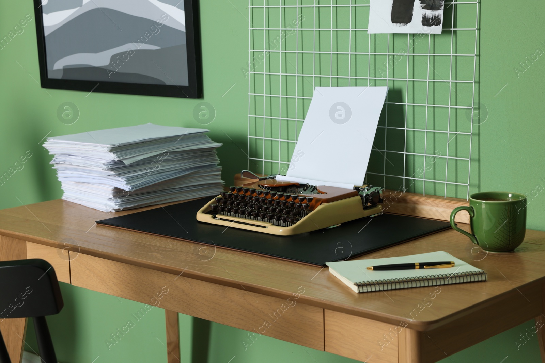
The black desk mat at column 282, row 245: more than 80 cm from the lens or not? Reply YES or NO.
YES

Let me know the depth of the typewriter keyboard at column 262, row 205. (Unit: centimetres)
Roughly 171.2 cm

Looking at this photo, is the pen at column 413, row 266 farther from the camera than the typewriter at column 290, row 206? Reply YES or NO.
NO

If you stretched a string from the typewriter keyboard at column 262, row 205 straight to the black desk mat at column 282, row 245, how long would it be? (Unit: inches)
Roughly 6.3 in

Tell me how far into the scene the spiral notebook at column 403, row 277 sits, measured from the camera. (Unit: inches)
Roughly 53.7 in

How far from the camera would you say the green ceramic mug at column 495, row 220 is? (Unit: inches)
Roughly 59.2 in

